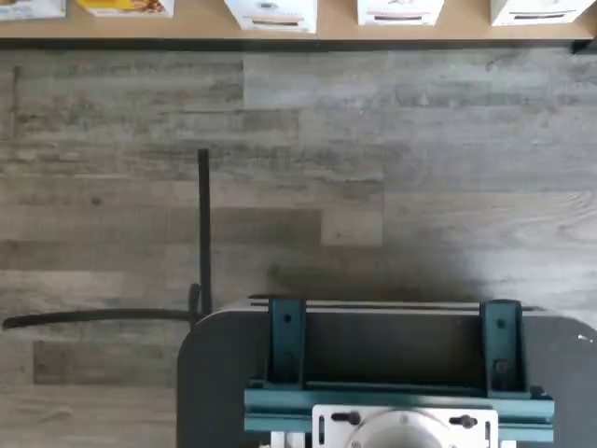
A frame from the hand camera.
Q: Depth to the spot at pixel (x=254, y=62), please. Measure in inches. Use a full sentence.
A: The estimated depth of the spot at pixel (x=254, y=62) from the camera is 39 inches.
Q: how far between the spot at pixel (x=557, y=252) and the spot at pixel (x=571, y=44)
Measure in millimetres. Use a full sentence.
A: Measured in 3D, the distance from the spot at pixel (x=557, y=252) to the spot at pixel (x=571, y=44) is 338 millimetres.
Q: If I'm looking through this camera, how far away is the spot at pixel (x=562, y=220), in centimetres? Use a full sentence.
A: The spot at pixel (x=562, y=220) lies at roughly 94 centimetres from the camera.
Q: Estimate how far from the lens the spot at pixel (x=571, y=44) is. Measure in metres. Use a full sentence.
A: The spot at pixel (x=571, y=44) has a depth from the camera of 0.91 metres.
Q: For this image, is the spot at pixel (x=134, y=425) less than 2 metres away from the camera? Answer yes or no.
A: yes
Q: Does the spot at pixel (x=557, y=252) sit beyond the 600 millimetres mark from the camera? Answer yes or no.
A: yes
